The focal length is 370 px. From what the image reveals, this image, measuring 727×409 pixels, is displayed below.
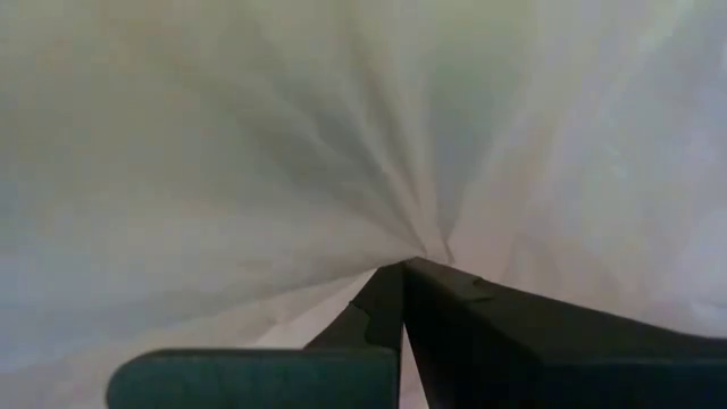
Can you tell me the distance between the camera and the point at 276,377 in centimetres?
3.5

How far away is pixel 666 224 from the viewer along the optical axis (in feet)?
0.728

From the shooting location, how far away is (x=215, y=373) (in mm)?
35

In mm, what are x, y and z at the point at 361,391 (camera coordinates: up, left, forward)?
(-19, 0, 38)

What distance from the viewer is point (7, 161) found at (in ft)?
0.560

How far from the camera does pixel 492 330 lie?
2.17 inches

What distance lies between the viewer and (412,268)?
9.5cm

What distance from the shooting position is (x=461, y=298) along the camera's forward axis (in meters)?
0.069

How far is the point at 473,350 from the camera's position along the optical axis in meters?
0.057

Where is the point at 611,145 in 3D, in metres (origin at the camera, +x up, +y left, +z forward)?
(0.036, -0.146, 0.215)

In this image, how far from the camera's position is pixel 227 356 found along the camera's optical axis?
0.038m

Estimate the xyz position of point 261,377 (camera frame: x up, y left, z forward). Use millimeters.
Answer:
(-17, 10, 35)
